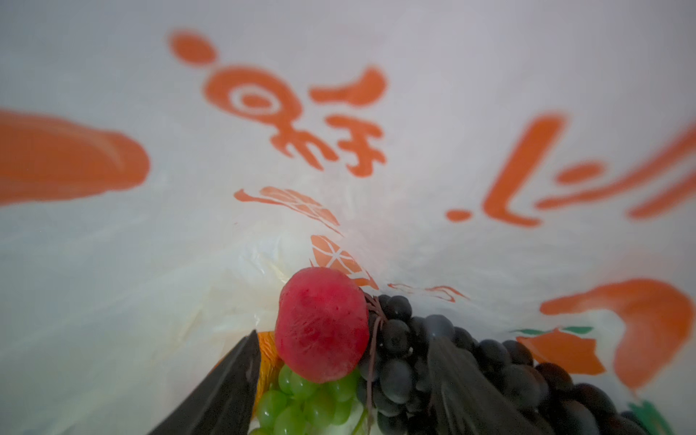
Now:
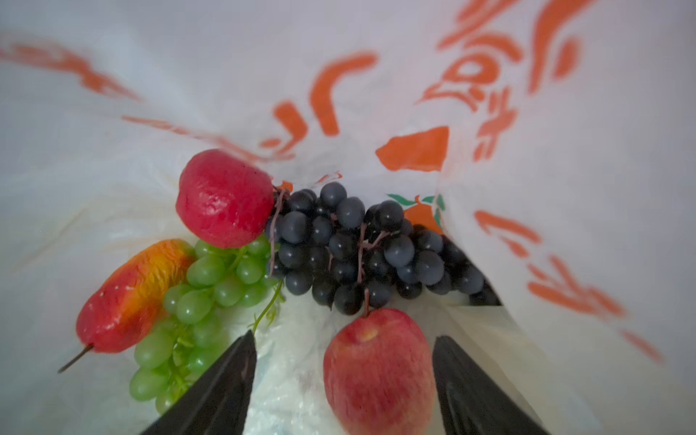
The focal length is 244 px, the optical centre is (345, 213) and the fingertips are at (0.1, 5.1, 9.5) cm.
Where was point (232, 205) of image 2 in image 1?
[330, 341]
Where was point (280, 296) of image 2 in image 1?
[368, 418]
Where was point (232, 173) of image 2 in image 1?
[333, 302]
